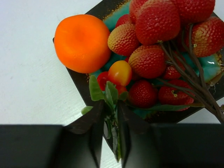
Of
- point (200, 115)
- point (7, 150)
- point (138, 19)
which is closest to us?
point (7, 150)

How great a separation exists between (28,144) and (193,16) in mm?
141

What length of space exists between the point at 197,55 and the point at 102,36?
0.103 meters

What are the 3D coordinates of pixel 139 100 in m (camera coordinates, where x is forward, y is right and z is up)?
(0.158, 0.033, -0.020)

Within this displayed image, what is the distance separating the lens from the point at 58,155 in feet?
0.122

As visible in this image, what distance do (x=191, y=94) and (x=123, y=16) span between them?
12.3 cm

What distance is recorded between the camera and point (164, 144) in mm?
35

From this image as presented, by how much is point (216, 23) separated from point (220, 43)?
0.71 inches

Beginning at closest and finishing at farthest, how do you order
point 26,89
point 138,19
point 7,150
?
point 7,150 → point 138,19 → point 26,89

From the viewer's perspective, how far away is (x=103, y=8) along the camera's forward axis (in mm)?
207

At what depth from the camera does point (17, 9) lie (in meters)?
0.270

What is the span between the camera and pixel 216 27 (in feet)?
0.391

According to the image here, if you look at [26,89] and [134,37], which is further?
[26,89]

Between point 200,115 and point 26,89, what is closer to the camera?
point 200,115

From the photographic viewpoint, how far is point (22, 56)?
0.254 metres

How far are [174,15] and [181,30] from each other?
0.037 metres

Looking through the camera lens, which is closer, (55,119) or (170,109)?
(170,109)

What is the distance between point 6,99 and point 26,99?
0.044 m

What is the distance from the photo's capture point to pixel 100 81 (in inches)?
6.12

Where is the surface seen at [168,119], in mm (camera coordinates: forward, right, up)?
(170, 71, -45)

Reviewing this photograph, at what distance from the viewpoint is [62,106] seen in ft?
0.732

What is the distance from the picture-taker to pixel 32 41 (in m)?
0.253

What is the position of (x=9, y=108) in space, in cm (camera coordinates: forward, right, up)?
(24.6, -18.4, -4.6)
